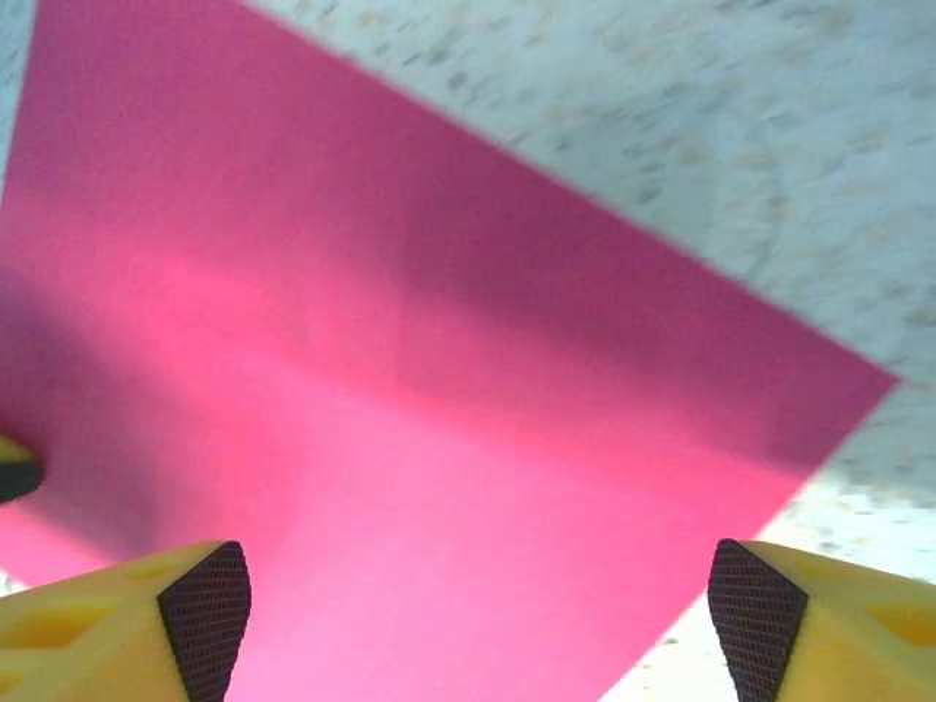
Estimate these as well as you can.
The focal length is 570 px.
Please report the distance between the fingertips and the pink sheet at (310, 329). 6.6 cm
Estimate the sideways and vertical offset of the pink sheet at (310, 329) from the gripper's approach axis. left 3.8 cm, then up 2.0 cm
